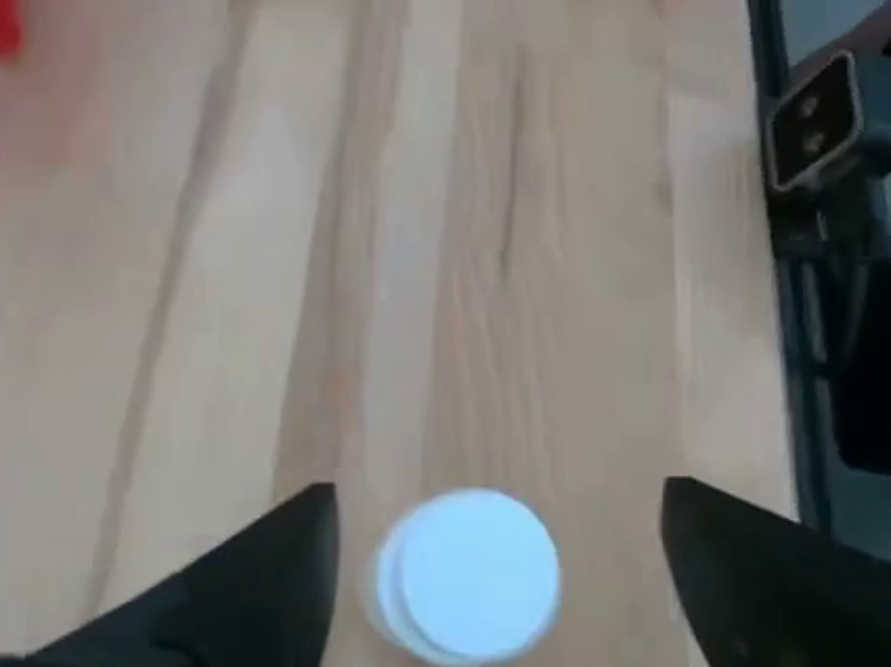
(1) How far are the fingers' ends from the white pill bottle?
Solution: 5.3 centimeters.
